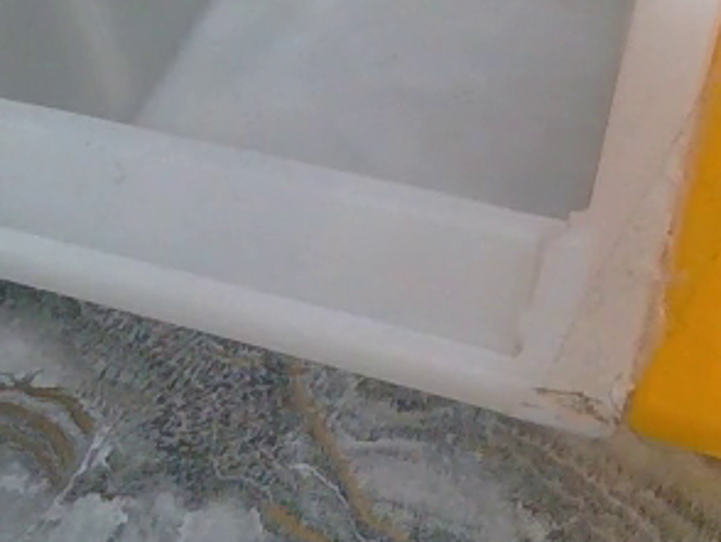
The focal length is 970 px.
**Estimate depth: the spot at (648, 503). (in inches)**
Its depth is about 6.1in.

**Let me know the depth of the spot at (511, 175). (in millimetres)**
Approximately 196mm.

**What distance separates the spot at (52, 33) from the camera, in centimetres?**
Its depth is about 17.2cm.

